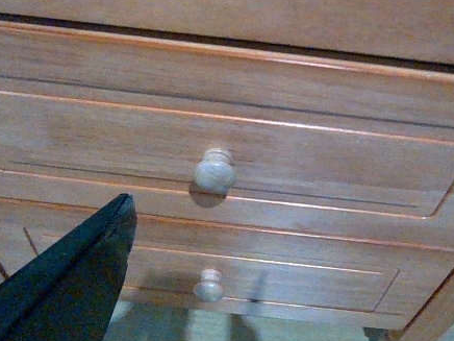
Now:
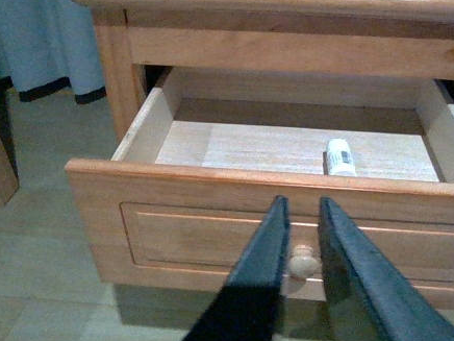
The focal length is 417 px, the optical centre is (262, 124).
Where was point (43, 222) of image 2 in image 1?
out of view
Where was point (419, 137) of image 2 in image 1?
hidden
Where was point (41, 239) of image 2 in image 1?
out of view
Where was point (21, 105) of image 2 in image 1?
out of view
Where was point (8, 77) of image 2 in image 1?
out of view
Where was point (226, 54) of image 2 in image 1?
out of view
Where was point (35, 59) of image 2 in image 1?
out of view
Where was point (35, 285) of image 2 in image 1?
out of view
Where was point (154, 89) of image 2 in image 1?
out of view
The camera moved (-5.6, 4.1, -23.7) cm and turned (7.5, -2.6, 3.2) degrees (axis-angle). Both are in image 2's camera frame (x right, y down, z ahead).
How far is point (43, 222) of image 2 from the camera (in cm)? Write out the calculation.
Match in image 1: out of view, so can't triangulate
Depth by eye ≈ 75.9 cm
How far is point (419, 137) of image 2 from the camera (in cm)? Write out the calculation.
Match in image 1: hidden, so can't triangulate
Depth by eye ≈ 53.4 cm
